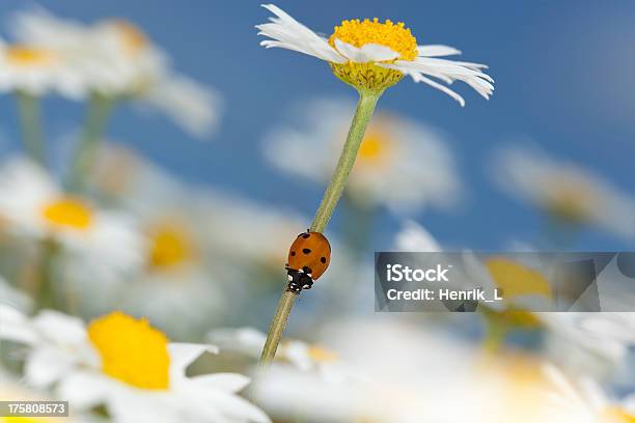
**Question:** Longest side of the white petal near x=446, y=74 — how long?
**Answer:** 0.014 metres

**Question:** How wide should I open the fingers to get around the white petal near x=446, y=74?
**Answer:** 0.004 metres

**Question:** Width of the yellow flower disc near x=373, y=36 please.
**Answer:** 0.010 metres

**Question:** Distance from the white petal near x=446, y=74 to the ladybug red shell near x=307, y=260?
a. 0.028 metres
b. 0.048 metres
**Answer:** a.

